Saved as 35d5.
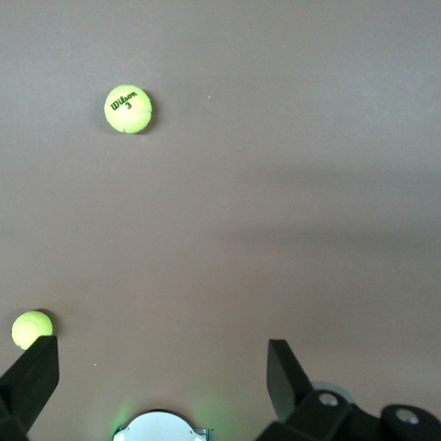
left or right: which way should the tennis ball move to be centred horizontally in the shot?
right
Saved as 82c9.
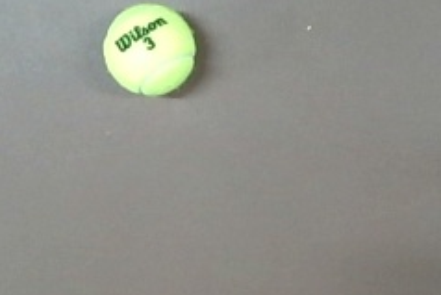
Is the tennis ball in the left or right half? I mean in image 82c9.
left
